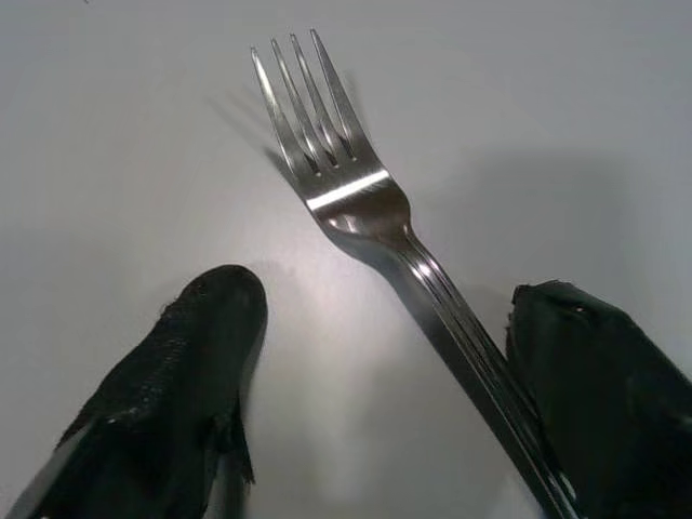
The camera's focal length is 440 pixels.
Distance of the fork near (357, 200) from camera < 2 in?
Nope.
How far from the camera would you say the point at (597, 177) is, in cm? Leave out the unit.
12.4
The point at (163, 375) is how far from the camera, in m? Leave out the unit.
0.074
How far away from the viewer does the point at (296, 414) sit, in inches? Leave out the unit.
3.9
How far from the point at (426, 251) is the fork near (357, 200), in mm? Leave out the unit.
21
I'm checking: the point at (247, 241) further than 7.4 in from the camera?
Nope.
